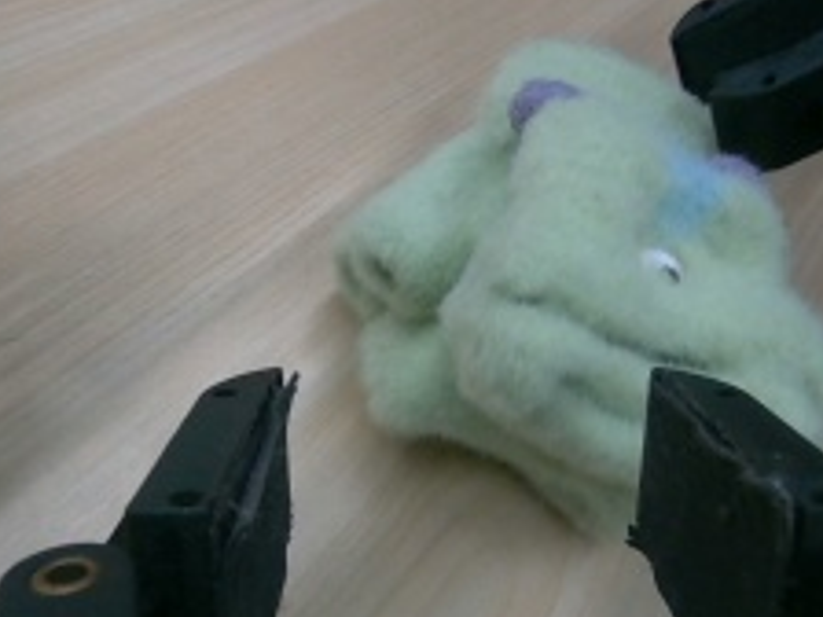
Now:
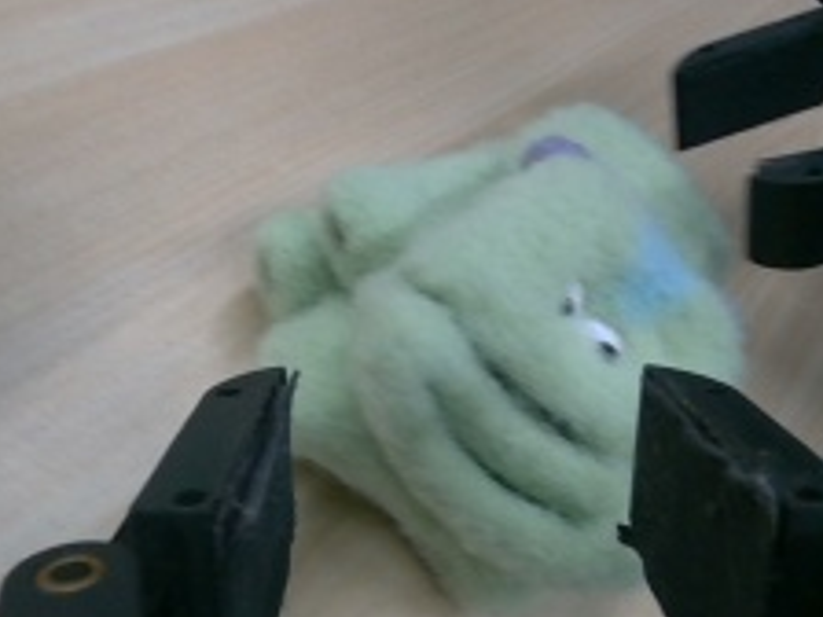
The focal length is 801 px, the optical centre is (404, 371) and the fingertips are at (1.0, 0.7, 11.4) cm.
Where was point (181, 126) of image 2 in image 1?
[241, 144]
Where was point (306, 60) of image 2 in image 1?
[348, 68]
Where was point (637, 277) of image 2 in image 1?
[675, 196]
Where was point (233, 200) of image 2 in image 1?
[297, 201]
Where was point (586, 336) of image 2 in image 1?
[648, 266]
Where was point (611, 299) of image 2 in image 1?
[658, 225]
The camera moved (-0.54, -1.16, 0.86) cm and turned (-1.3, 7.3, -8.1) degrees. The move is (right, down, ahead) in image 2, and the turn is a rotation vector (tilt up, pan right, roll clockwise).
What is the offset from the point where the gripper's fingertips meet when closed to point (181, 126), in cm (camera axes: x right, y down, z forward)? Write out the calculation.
Match in image 1: (241, 144)
Lens distortion: small
With the camera's turn undone = (241, 144) rotated by (1.3, -7.3, 8.1) degrees = (167, 88)
Disparity in y = 88 − 126 = -38 px
Pixels from centre = 88 − 371 = -283 px
Depth = (focal length × move down − pixels from centre × move ahead) / disparity = (801 × (-1.16) − (-283) × 0.86) / (-38) = (-929.16 − (-243.38)) / (-38) = -685.78 / (-38) = 18.0 cm
Right of the camera = (x − centre x) × depth / focal length = (181 − 404) × 18.0 / 801 = -5.0 cm
Down from the camera = (y − centre y) × depth / focal length = (126 − 371) × 18.0 / 801 = -5.5 cm
Offset = (right, down, depth) − fingertips = (-5.0, -5.5, 18.0) − (1.0, 0.7, 11.4) = (-6.0, -6.2, 6.6) cm
Between the fingers? no
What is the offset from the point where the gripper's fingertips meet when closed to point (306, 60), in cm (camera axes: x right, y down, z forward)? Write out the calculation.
Match in image 1: (348, 68)
Lens distortion: small
With the camera's turn undone = (348, 68) rotated by (1.3, -7.3, 8.1) degrees = (289, 30)
Disparity in y = 30 − 60 = -30 px
Pixels from centre = 30 − 371 = -341 px
Depth = (focal length × move down − pixels from centre × move ahead) / disparity = (801 × (-1.16) − (-341) × 0.86) / (-30) = (-929.16 − (-293.26)) / (-30) = -635.9 / (-30) = 21.2 cm
Right of the camera = (x − centre x) × depth / focal length = (306 − 404) × 21.2 / 801 = -2.6 cm
Down from the camera = (y − centre y) × depth / focal length = (60 − 371) × 21.2 / 801 = -8.2 cm
Offset = (right, down, depth) − fingertips = (-2.6, -8.2, 21.2) − (1.0, 0.7, 11.4) = (-3.6, -8.9, 9.8) cm
Between the fingers? no
